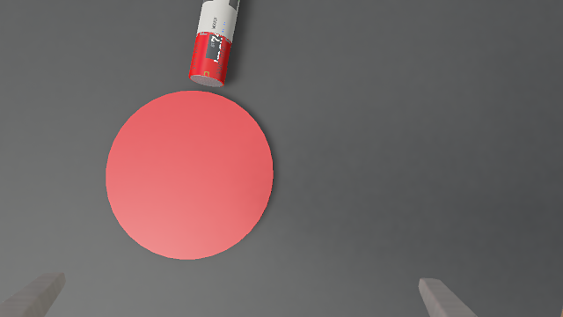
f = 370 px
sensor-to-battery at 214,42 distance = 20.8 cm.
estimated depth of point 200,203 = 21.5 cm.
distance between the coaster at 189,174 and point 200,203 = 1.8 cm.
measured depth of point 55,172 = 22.4 cm.
